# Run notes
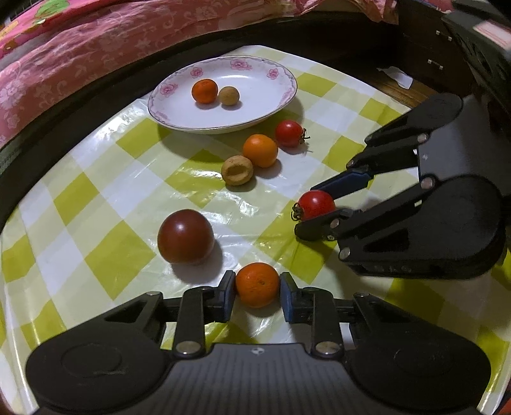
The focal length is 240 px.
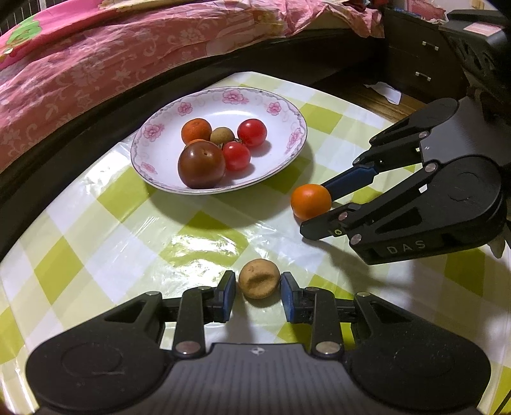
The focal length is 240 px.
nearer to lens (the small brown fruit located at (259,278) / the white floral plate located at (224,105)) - The small brown fruit.
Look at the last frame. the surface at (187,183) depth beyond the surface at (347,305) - 8.7 cm.
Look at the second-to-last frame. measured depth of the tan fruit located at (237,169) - 20.3 cm.
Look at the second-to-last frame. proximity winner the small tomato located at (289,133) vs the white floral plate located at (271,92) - The small tomato.
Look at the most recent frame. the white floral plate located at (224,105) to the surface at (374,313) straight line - 28.6 cm.
